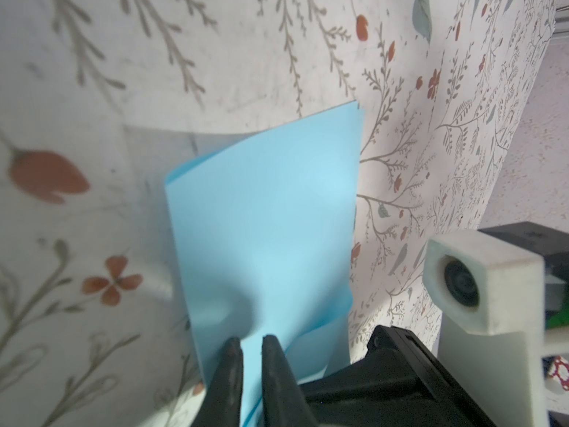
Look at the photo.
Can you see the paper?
Yes

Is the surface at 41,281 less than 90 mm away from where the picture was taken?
Yes

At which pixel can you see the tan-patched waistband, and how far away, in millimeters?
Not found

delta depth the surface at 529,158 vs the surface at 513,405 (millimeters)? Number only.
445

